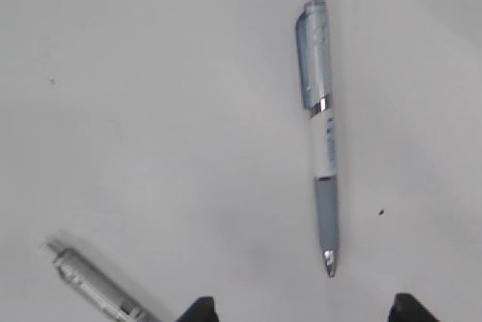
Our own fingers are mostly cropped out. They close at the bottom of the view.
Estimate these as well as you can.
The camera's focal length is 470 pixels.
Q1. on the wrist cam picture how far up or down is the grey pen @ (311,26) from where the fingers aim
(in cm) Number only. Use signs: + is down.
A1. -6.1

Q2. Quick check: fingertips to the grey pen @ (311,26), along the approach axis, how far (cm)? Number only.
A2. 14.6

